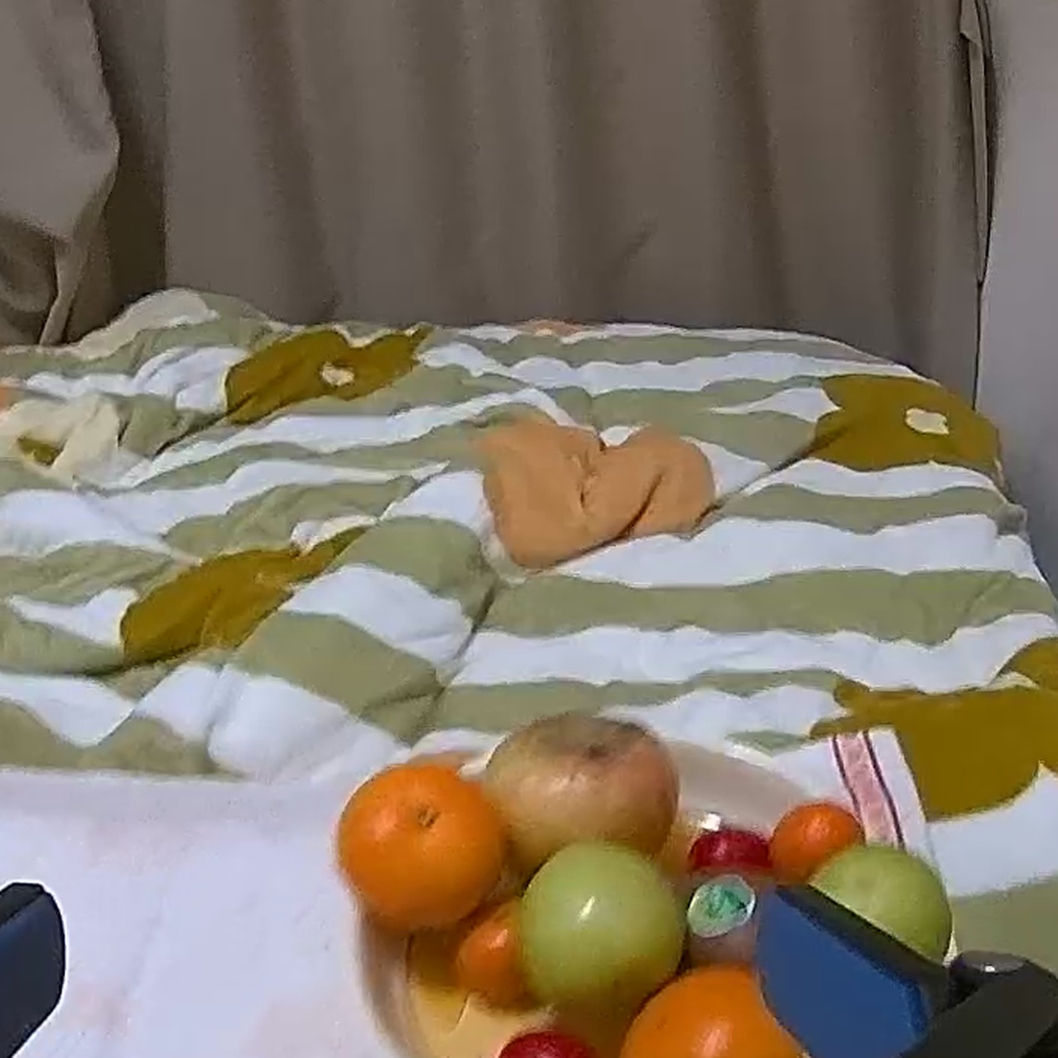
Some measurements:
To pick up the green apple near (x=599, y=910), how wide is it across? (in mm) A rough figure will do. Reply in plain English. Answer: Close to 54 millimetres.
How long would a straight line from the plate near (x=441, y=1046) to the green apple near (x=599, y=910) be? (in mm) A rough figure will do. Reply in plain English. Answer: 82 millimetres or so.
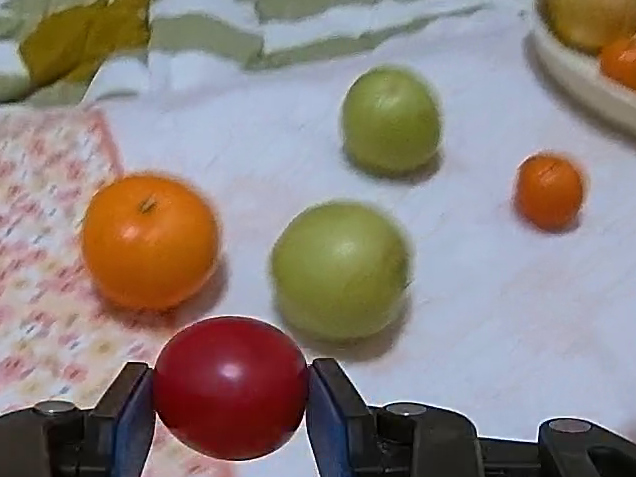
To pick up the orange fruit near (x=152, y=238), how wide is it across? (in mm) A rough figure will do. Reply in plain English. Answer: Close to 54 millimetres.
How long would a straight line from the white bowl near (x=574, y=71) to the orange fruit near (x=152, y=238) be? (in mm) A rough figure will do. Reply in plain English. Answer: 267 millimetres or so.
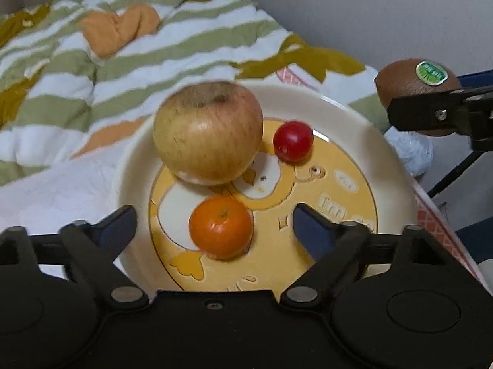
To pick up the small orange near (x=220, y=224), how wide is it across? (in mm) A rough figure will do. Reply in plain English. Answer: Close to 38 millimetres.
